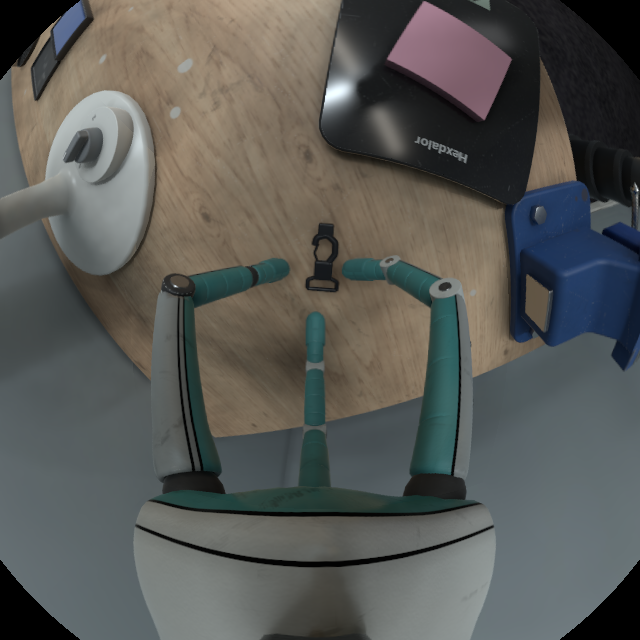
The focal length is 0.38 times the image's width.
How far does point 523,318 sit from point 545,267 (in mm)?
79

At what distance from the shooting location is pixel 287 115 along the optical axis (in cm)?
12.9

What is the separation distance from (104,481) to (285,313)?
1.083 feet

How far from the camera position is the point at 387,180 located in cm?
15.3

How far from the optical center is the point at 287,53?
0.317 ft

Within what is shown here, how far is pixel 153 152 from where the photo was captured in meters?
0.135

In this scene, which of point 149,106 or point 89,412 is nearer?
point 149,106

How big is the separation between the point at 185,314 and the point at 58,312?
32.7 cm

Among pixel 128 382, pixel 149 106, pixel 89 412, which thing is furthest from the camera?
pixel 128 382

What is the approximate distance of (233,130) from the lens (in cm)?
13.4

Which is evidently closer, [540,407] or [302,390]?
[302,390]

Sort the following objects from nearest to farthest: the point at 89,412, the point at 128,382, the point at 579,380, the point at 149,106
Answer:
the point at 149,106 < the point at 89,412 < the point at 128,382 < the point at 579,380

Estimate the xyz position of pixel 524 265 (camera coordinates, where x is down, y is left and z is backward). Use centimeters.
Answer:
(-4.8, -18.2, -15.6)

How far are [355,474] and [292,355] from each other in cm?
39.0

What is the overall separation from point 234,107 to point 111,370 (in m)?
0.356

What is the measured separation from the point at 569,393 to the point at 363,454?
1.701ft

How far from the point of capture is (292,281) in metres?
0.205

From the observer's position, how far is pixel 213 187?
160 millimetres

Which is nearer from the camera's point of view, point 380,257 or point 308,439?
point 308,439

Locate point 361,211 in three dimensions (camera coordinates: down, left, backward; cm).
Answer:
(-8.2, -3.2, -16.9)

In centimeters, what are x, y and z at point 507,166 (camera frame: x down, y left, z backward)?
(-11.7, -14.2, -11.7)

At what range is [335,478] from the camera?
1.552ft

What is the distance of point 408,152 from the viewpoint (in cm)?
12.6
